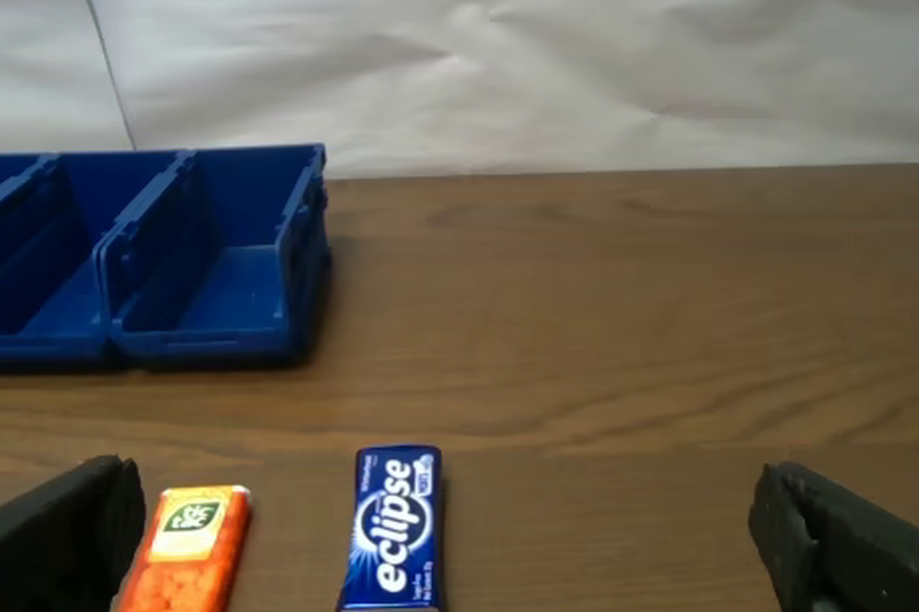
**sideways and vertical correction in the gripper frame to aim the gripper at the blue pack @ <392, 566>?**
2.5 centimeters left, 14.4 centimeters down

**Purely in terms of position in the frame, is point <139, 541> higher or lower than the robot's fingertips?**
lower

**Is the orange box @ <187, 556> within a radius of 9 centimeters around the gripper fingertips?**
no

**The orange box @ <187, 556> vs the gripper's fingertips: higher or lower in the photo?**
lower

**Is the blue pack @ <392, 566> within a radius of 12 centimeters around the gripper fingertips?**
no

